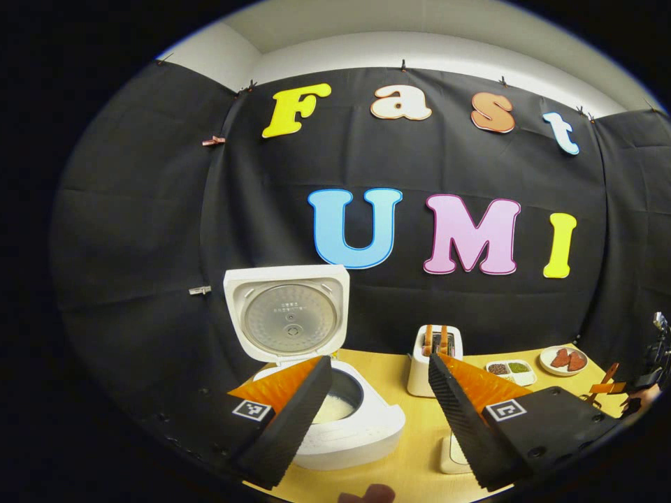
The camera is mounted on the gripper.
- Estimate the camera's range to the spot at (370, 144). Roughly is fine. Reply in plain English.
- Roughly 732 mm.
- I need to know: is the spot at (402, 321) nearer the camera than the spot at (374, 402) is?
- No.
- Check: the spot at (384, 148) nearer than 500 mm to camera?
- No.
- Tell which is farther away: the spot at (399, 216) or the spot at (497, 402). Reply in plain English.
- My answer is the spot at (399, 216).
